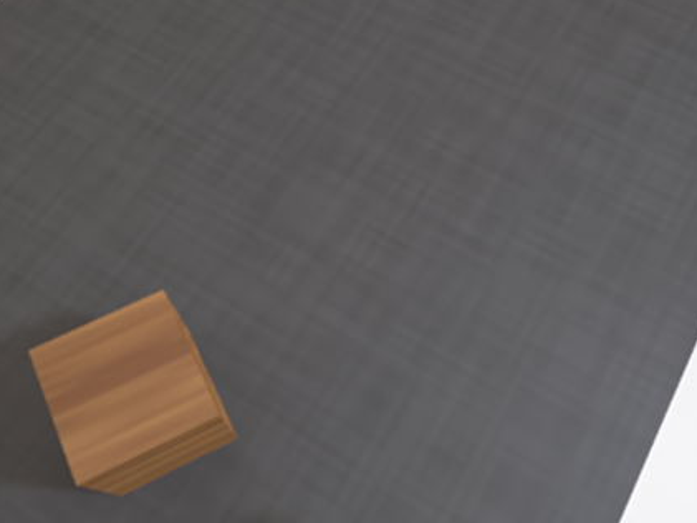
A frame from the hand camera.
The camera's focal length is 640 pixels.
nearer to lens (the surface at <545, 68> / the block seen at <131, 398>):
The block seen at <131, 398>.
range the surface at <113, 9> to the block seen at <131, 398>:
190 millimeters.
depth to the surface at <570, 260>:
244 millimeters.
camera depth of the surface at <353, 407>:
218 millimeters.
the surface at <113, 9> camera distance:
285 millimeters.
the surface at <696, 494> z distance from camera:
212 millimeters.
